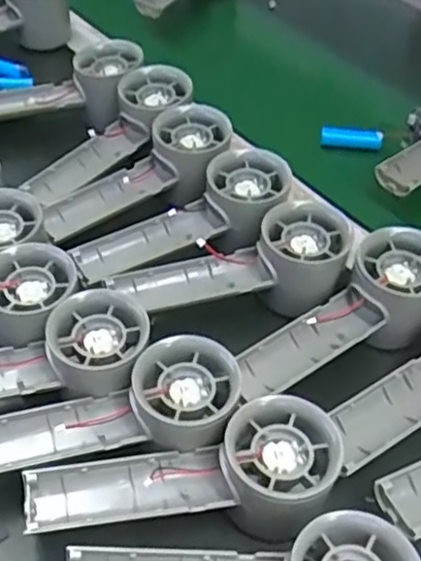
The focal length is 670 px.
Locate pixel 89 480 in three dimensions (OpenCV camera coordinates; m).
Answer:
(-0.063, 0.104, 0.337)

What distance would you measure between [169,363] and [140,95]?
25.3 centimetres

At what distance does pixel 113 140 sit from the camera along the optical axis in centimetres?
51.7

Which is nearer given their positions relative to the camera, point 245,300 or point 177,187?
point 245,300

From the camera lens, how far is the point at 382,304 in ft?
1.36

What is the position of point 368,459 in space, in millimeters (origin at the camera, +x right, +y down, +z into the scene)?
(83, 95, 351)

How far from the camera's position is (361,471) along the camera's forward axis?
0.35m

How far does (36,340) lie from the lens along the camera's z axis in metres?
0.38

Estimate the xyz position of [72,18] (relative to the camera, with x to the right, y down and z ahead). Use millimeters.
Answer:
(-134, -250, 661)

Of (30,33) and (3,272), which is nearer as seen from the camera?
(3,272)

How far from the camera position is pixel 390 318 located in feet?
1.35

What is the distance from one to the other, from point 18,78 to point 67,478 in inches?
15.33

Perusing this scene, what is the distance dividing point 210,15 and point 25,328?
522mm

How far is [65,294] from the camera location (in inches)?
15.07

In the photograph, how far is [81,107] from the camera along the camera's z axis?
55.3 centimetres

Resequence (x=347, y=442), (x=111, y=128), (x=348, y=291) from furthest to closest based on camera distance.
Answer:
(x=111, y=128)
(x=348, y=291)
(x=347, y=442)

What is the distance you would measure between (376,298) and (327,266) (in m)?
0.04

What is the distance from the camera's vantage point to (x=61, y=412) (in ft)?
1.18

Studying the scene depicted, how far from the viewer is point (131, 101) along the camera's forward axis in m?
0.52

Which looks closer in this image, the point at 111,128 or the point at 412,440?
the point at 412,440

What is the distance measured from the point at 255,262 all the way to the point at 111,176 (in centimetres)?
13.1

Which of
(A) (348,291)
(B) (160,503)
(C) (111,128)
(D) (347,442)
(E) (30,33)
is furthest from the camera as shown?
(E) (30,33)

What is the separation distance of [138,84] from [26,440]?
0.30 metres
